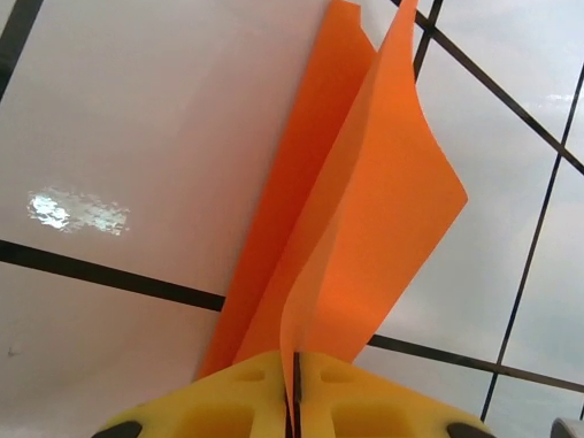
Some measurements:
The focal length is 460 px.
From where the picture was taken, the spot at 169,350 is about 109 mm away.
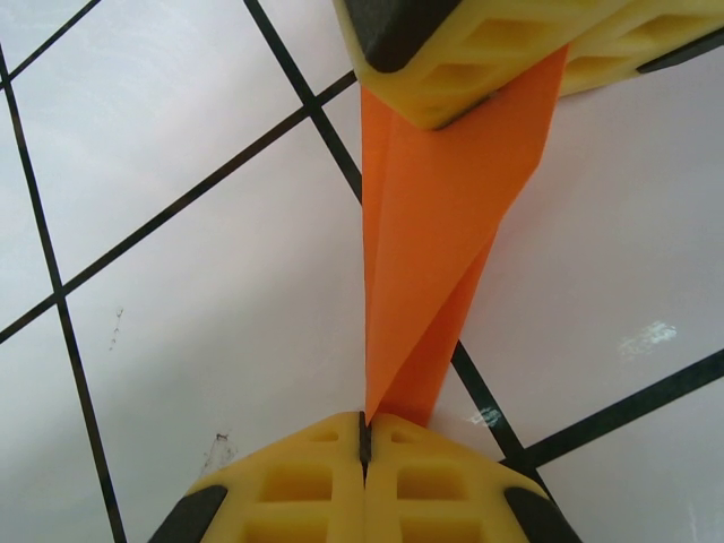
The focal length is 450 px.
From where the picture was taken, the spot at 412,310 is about 94 mm away.
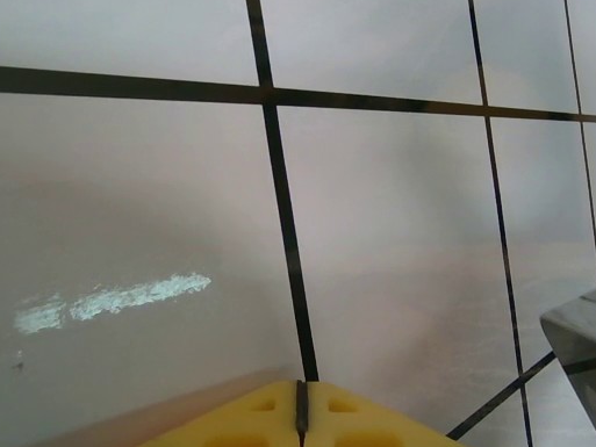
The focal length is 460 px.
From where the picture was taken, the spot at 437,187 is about 142 mm away.
